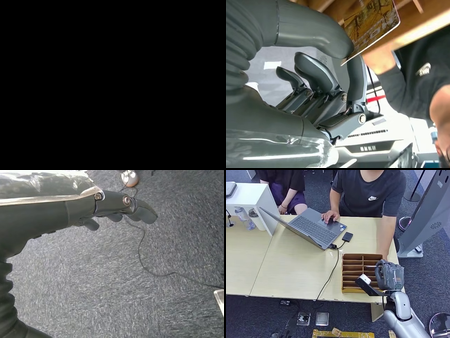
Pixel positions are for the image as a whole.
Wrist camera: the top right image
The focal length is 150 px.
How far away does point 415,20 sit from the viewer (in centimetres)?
16.3

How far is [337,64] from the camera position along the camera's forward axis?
1096mm

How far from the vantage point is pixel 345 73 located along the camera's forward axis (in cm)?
106.8

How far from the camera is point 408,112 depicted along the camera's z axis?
23.69 inches

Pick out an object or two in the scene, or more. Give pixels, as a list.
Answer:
- card (370, 21)

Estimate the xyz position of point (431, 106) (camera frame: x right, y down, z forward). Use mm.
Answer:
(375, 92, 572)

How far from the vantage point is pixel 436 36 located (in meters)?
0.606

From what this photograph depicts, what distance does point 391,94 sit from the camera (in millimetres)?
581

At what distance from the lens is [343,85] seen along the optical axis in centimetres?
106.2

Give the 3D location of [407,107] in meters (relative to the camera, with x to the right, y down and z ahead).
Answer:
(0.286, 0.097, 0.596)

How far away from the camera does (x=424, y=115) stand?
0.591 meters
